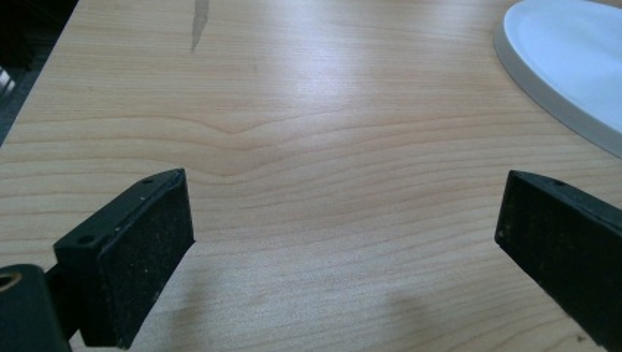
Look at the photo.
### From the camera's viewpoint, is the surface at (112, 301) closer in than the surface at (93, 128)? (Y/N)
Y

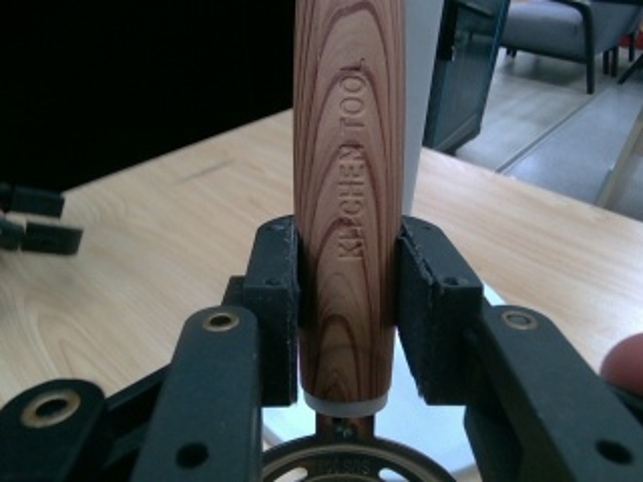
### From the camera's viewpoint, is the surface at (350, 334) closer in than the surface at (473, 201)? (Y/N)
Y

